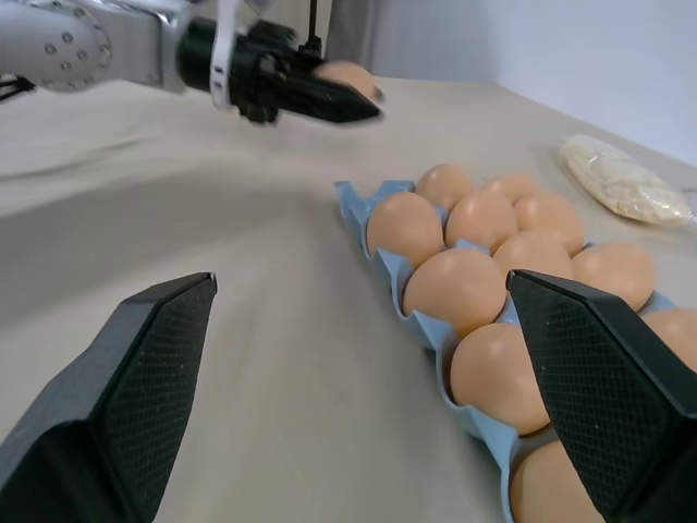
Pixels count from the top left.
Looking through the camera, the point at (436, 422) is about 18 cm away.
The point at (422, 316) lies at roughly 19 cm from the camera.
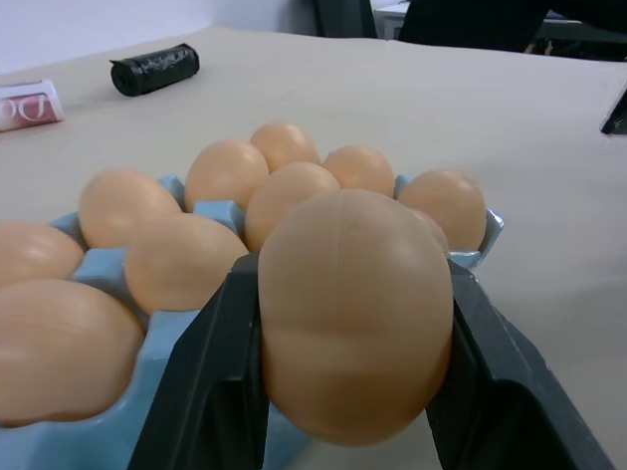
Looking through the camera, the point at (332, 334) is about 6 cm away.
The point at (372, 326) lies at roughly 6 cm from the camera.
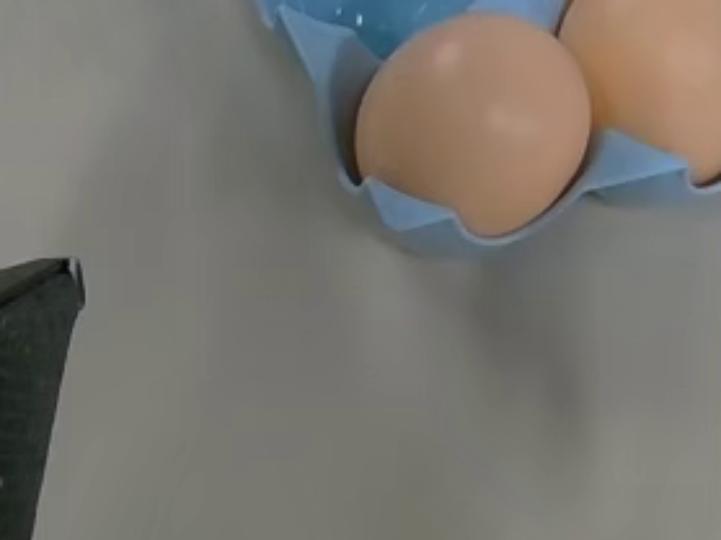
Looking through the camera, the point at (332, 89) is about 21 cm away.
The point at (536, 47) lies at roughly 19 cm from the camera.
